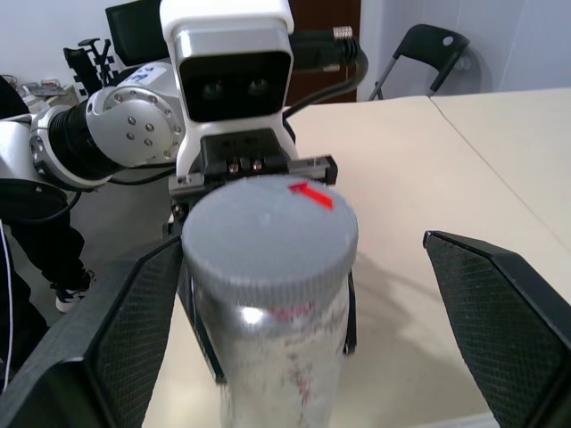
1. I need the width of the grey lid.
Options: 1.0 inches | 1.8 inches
1.8 inches
